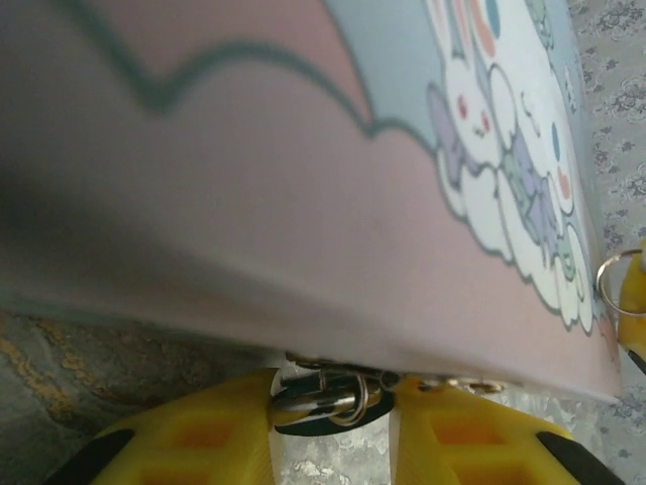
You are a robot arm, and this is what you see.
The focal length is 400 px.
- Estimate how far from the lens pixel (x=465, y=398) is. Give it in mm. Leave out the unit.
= 74
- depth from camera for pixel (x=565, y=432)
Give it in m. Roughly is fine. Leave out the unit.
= 0.06
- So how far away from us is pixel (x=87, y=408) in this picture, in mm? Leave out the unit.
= 75
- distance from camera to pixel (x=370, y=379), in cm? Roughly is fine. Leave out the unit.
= 8
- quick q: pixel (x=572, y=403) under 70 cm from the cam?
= Yes.
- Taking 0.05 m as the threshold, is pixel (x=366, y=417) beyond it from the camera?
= Yes.
